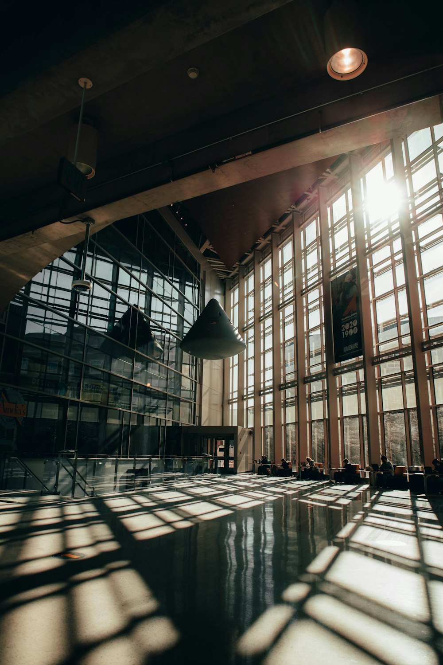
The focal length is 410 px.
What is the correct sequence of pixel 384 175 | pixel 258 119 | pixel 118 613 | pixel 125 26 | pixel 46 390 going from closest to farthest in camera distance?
pixel 118 613
pixel 125 26
pixel 258 119
pixel 46 390
pixel 384 175

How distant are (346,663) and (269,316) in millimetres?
27153

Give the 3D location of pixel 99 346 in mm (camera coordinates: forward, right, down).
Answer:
(15289, -4483, 498)

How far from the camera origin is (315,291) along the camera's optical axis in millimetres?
24797

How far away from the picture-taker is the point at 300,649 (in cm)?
245

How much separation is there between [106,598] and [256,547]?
2391mm

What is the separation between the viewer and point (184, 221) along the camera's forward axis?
25.5 metres

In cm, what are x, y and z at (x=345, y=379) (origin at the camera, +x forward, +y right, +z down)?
(2139, 641, 243)

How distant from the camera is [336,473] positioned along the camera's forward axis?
18891 millimetres

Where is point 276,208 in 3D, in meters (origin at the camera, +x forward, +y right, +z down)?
(19.33, 2.57, -5.79)

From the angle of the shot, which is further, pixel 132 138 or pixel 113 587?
pixel 132 138

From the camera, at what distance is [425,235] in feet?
56.1

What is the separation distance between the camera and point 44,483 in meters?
10.6

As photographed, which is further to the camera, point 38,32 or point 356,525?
point 356,525

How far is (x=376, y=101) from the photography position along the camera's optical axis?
16.1ft

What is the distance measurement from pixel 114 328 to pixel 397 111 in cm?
1333

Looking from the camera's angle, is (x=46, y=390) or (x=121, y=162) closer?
(x=121, y=162)

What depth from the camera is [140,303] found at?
18766mm

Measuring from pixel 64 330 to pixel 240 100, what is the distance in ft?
33.7

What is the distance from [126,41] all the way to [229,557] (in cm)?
530

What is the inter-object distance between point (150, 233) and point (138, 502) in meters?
13.9

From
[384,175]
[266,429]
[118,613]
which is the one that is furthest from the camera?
[266,429]

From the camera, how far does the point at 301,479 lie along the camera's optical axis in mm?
20781
